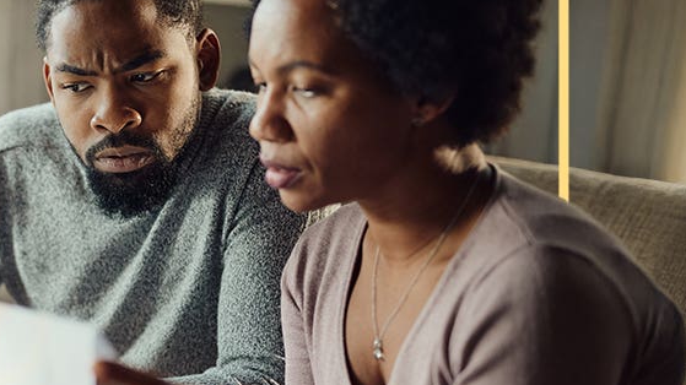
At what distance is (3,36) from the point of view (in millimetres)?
2731

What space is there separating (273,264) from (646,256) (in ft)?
1.49

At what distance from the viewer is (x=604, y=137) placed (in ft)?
8.53

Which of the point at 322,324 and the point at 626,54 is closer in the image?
the point at 322,324

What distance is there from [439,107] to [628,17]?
158cm

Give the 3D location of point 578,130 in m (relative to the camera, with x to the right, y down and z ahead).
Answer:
(0.47, -0.12, 2.68)

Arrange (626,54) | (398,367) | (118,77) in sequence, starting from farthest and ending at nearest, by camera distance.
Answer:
(626,54)
(118,77)
(398,367)

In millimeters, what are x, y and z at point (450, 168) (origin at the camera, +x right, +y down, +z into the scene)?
(90, -20, 1101)

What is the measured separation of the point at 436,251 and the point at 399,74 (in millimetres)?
164

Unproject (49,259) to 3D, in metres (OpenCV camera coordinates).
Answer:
(-0.39, 0.09, 1.71)

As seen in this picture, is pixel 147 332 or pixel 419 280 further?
pixel 147 332

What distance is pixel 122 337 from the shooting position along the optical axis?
165cm

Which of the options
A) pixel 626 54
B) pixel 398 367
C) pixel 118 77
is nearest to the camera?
pixel 398 367

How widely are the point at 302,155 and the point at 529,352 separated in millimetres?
255

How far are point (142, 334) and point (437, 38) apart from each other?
76cm

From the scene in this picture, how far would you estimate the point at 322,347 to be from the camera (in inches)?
47.0

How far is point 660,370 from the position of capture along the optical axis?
3.35 feet

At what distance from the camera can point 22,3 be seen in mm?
2750

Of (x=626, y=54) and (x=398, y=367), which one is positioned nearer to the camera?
(x=398, y=367)

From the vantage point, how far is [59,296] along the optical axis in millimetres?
1688

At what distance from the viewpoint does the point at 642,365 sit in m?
1.01

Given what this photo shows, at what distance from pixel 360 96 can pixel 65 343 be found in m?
0.32

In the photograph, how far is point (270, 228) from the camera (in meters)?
1.52
